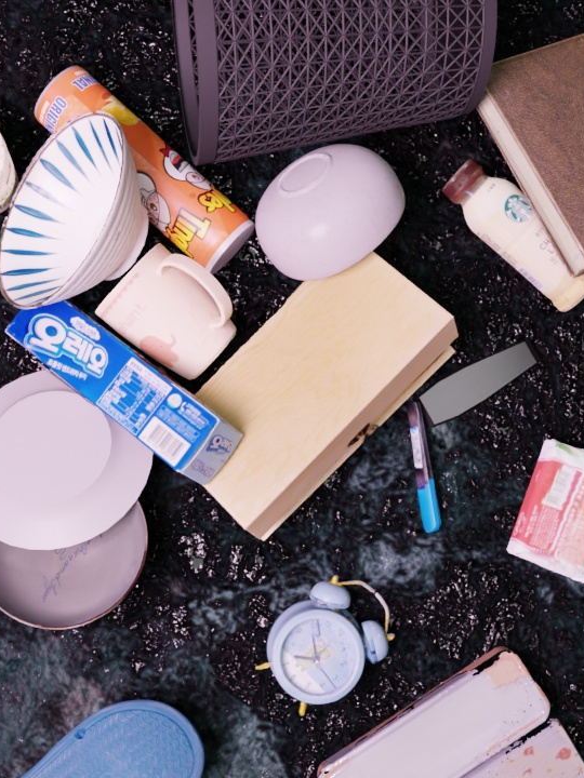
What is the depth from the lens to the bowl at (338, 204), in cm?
86.1
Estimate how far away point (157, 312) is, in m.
0.825
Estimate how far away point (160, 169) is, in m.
0.862
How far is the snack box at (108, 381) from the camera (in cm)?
84.2
